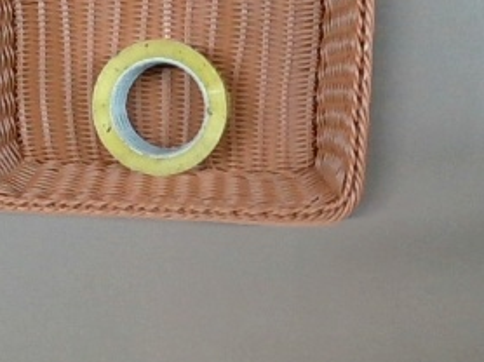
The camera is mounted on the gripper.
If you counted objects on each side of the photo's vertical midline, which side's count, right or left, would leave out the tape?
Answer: right
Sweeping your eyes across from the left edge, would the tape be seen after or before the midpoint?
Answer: before
